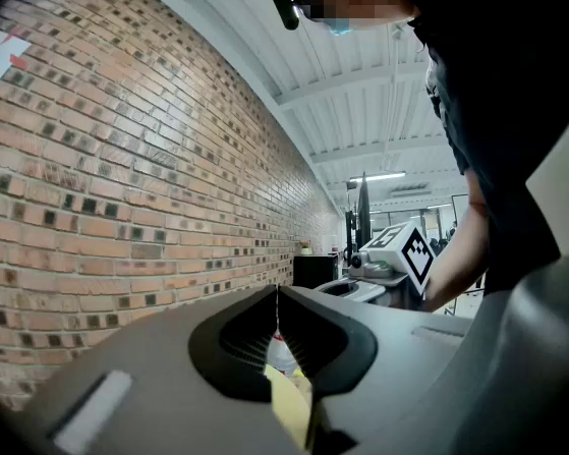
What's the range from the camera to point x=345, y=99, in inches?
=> about 64.5 inches
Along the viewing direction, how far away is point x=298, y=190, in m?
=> about 1.975 metres
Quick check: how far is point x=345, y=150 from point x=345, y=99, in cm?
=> about 125.1 centimetres
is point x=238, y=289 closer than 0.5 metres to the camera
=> no
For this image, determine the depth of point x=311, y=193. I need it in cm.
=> about 261.7 centimetres
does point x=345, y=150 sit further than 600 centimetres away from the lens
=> no
